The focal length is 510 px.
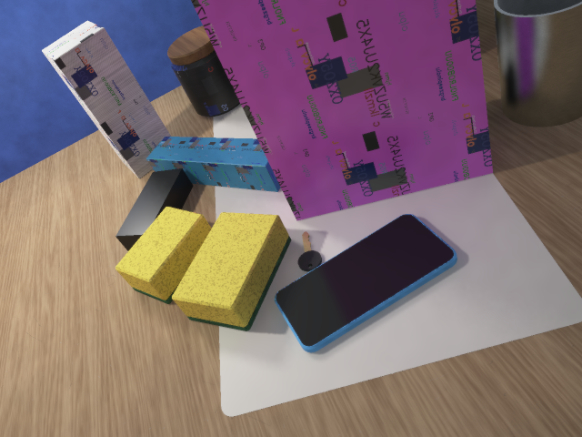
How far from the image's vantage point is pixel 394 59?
1.316ft

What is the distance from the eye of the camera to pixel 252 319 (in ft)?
1.48

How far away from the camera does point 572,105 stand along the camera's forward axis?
48.3 cm

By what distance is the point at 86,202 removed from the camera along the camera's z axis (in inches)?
27.48

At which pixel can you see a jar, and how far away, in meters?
(202, 74), 0.684 meters

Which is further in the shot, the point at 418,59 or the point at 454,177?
the point at 454,177

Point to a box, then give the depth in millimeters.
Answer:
(216, 161), 580 millimeters

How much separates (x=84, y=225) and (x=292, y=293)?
0.35 meters

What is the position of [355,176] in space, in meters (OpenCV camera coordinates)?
(0.060, -0.040, 0.484)

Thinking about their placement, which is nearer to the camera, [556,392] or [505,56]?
[556,392]

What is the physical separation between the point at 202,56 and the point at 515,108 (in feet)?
1.28

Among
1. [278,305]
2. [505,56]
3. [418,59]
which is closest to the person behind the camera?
[418,59]

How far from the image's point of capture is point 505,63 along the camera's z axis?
48.3 cm

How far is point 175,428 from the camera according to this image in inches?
15.98

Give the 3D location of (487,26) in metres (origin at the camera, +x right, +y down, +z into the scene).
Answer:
(0.245, -0.240, 0.654)

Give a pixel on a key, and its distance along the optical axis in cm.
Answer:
[308,256], 48.3 cm

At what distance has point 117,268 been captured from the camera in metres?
0.51

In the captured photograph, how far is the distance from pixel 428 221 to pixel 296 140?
141 millimetres

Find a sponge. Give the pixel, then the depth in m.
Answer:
(164,253), 0.498 m

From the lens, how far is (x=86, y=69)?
1.937 feet

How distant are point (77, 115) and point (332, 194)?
75.3cm
